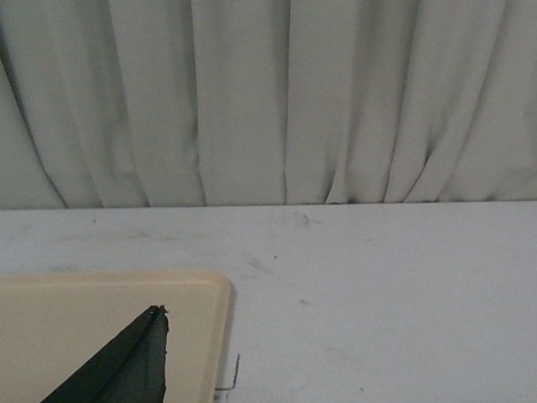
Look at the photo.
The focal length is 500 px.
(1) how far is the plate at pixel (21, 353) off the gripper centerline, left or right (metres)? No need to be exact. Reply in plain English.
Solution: Relative to the jaws, the side-to-side position of the plate at pixel (21, 353) is 0.26 metres left.
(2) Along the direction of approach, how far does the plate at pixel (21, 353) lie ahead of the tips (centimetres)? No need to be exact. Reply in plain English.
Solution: To be level with the plate at pixel (21, 353), the gripper must still advance 22 centimetres.
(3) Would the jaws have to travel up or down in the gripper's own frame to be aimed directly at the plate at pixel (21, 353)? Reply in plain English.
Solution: For pointing at the plate at pixel (21, 353), the required vertical shift in the tool frame is down.
